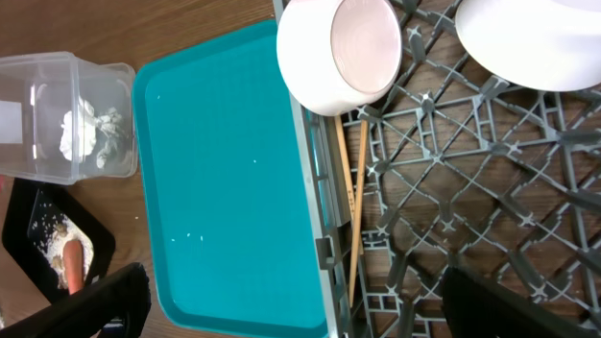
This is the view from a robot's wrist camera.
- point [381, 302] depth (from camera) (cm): 33.5
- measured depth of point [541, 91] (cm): 27.9
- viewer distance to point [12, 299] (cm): 72.1
